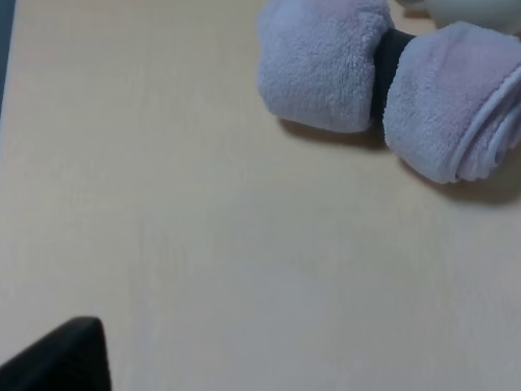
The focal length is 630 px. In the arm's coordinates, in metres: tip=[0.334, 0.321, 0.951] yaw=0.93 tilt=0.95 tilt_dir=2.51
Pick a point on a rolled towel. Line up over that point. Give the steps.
Rolled towel: at (407, 80)
Where the gripper would land: below the picture
Gap right in the picture ≈ 0.043 m
Gap up in the picture ≈ 0.220 m
Picture right, in the arm's axes = (cos(yaw), sin(yaw)) = (cos(0.93), sin(0.93)) = (0.598, 0.802)
Picture up, in the arm's axes = (-sin(yaw), cos(yaw)) = (-0.802, 0.598)
Move = gap right × picture right + gap up × picture up = 0.043 × (0.598, 0.802) + 0.220 × (-0.802, 0.598) = (-0.151, 0.166) m
Target = tip + move = (0.334, 0.321) + (-0.151, 0.166) = (0.183, 0.487) m
Length of the move = √((-0.151)² + 0.166²) = 0.224 m
Lined up before the move (within 0.02 m)? 0.224 ≥ 0.02, so no
